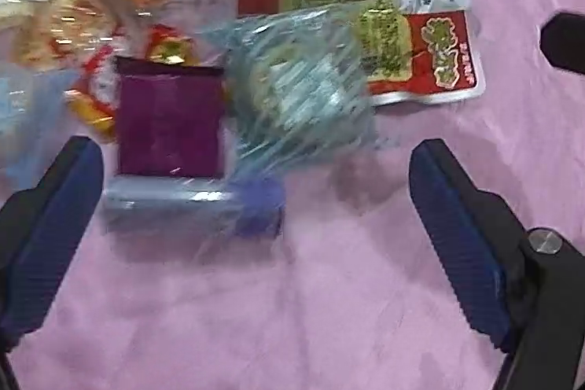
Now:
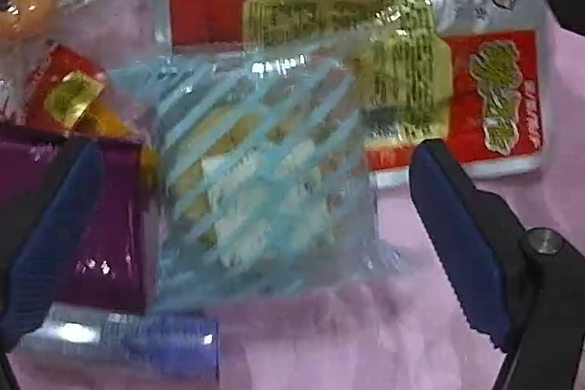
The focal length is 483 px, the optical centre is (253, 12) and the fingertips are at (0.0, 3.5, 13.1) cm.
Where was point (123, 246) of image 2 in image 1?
[209, 140]
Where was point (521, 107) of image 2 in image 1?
[459, 59]
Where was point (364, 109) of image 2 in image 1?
[358, 53]
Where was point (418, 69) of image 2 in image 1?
[388, 33]
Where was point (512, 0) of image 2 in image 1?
out of view
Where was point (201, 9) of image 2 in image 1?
out of view
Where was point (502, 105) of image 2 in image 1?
[445, 58]
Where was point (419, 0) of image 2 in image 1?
out of view
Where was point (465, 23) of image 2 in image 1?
[416, 6]
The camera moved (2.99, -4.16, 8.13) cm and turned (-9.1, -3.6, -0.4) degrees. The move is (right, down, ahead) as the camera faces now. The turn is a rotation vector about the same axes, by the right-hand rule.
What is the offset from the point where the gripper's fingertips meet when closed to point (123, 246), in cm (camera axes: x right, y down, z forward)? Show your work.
Match in image 1: (209, 140)
Lens distortion: too large to triangulate
Estimated depth ≈ 11.8 cm
Right of the camera ≈ -3.5 cm
Down from the camera ≈ 6.4 cm
From the fingertips = (right, down, depth) - fingertips = (-3.5, 6.4, 11.8) - (0.0, 3.5, 13.1) = (-3.5, 2.9, -1.3) cm
Between the fingers? no
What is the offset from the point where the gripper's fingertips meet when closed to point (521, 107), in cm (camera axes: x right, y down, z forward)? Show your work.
Match in image 1: (459, 59)
Lens distortion: significant, but it mostly cancels in the depth
Corrected for the turn = (459, 59) rotated by (9.1, 3.6, 0.4) degrees = (495, -16)
Parallax in y = -16 - 107 = -123 px
Pixels from centre = -16 - 12 = -28 px
Depth = (focal length * move down - pixels from centre * move ahead) / parallax = (483 * (-4.16) - (-28) * 8.13) / (-123) = (-2009.28 - (-227.64)) / (-123) = -1781.64 / (-123) = 14.5 cm
Right of the camera ≈ 9.2 cm
Down from the camera ≈ 3.3 cm
From the fingertips = (right, down, depth) - fingertips = (9.2, 3.3, 14.5) - (0.0, 3.5, 13.1) = (9.2, -0.2, 1.4) cm
Between the fingers? no
